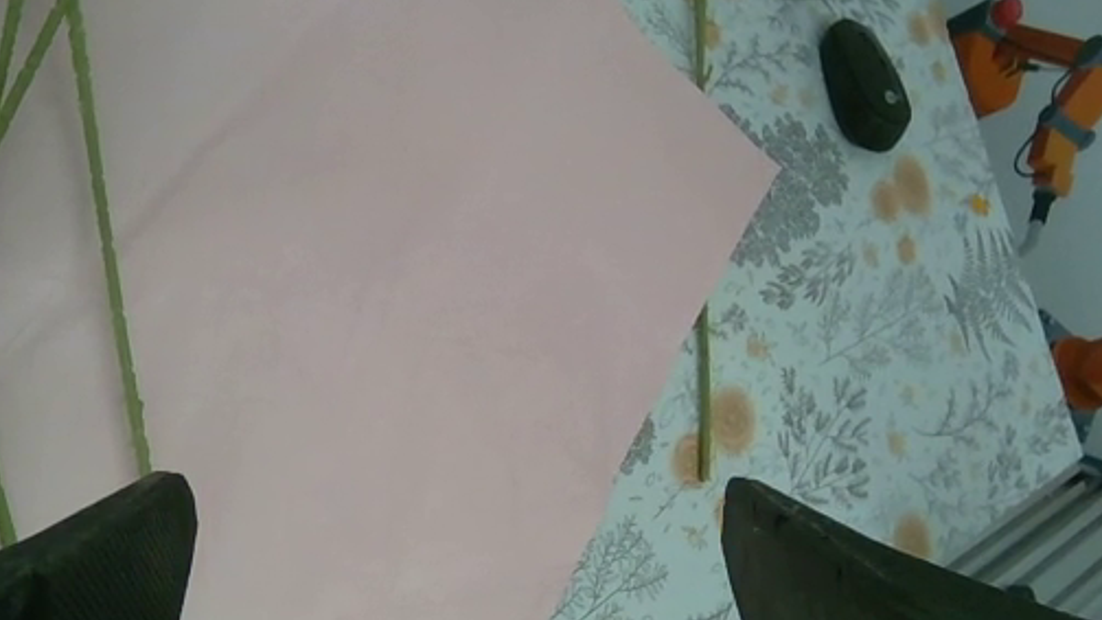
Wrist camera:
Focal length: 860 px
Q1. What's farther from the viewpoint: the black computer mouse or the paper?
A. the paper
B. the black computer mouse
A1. B.

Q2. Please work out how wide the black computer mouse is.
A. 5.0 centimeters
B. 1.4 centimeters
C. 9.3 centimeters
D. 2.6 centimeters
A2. A.

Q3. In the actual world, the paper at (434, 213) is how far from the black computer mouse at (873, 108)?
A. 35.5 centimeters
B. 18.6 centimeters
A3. A.

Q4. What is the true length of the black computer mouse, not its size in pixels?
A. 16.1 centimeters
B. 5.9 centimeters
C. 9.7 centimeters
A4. C.

